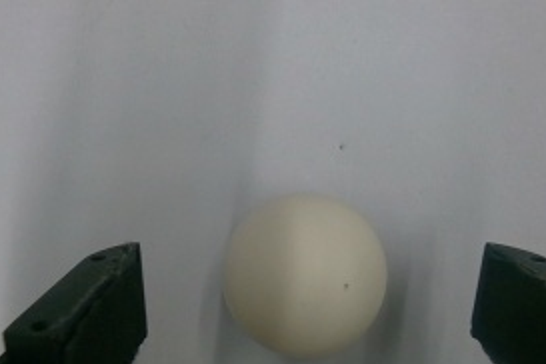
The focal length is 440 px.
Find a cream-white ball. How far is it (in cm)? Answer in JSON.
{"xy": [305, 275], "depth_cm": 9.3}
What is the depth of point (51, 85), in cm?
14.5
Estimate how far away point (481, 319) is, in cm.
9.2
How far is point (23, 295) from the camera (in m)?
0.147
